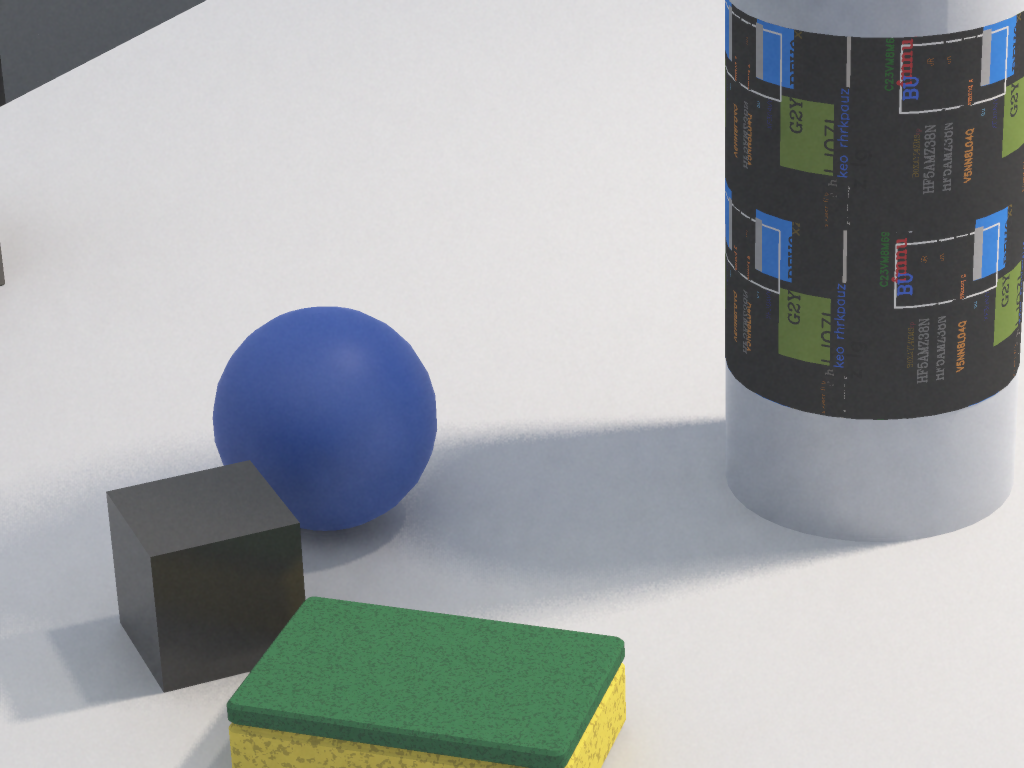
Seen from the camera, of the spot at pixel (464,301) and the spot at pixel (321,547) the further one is the spot at pixel (464,301).
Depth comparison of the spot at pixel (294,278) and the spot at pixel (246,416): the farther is the spot at pixel (294,278).
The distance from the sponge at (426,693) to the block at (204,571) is eight centimetres.
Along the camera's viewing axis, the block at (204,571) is seventy-five centimetres out.
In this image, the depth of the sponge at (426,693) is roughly seventy-one centimetres.
